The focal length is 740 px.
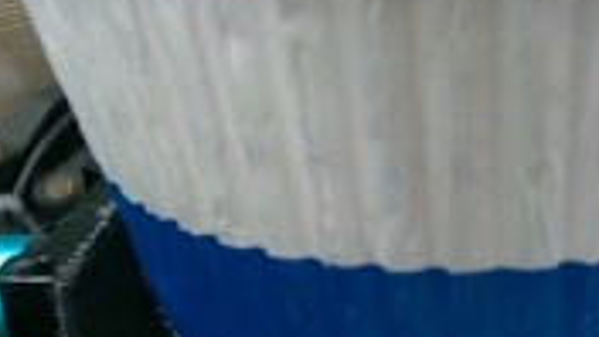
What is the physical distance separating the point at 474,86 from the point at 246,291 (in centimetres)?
2.8

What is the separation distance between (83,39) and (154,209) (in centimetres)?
1.6

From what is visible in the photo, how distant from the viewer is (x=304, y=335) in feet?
0.21

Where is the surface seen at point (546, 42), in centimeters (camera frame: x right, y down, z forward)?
(1.6, -0.8, 4.6)

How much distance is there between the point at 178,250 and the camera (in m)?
0.07

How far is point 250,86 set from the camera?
0.05 metres

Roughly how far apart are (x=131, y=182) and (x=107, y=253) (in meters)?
0.02

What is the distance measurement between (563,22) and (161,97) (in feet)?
0.10

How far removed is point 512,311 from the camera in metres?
0.06

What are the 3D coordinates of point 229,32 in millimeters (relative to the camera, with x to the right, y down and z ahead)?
(-4, -9, 51)

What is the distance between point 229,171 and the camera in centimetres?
5.8

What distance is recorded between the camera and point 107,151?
0.222 feet

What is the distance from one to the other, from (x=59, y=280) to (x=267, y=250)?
28mm

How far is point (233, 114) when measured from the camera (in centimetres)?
5.5

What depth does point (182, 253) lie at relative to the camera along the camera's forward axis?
0.221 feet

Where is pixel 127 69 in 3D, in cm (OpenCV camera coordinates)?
(-1.3, -0.7, 5.8)

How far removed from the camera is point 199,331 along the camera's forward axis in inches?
2.91
